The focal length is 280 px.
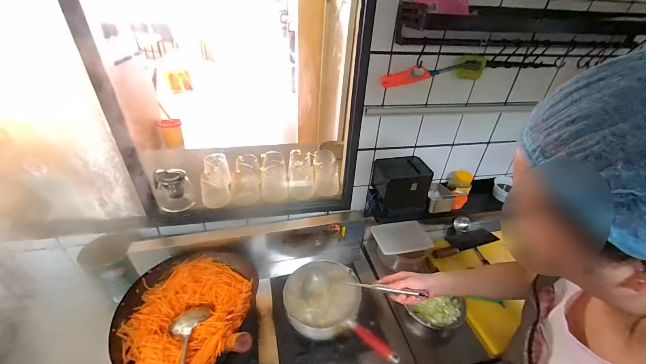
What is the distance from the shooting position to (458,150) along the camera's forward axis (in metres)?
1.142

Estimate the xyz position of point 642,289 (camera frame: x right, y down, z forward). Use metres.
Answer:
(0.282, 0.095, 0.244)

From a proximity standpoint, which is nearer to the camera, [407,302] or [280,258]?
[407,302]

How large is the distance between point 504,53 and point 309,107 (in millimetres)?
1513

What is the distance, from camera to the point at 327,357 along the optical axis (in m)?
0.728

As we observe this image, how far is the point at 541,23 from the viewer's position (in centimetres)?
77.2

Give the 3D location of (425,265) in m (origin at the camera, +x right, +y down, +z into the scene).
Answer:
(0.365, 0.296, 0.979)

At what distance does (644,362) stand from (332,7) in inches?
72.43

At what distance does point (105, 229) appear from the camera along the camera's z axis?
852mm

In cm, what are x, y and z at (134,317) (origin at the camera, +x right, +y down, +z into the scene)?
(-47.7, 34.2, 69.7)

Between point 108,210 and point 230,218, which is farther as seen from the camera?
point 230,218

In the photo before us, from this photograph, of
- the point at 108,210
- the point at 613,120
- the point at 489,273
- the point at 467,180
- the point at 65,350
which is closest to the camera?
the point at 613,120

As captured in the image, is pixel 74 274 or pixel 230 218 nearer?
pixel 74 274

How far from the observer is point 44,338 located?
0.707 metres

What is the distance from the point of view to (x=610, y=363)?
300mm

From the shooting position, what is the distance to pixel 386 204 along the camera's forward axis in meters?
0.908

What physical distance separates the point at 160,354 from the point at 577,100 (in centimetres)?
84.7

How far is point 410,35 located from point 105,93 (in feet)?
2.533

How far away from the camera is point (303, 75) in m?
2.069

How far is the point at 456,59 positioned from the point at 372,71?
0.238 meters

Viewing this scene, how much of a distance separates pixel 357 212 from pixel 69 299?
90.6cm

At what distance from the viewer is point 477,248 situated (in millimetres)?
1021

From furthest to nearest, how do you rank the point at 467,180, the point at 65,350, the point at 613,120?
the point at 467,180
the point at 65,350
the point at 613,120
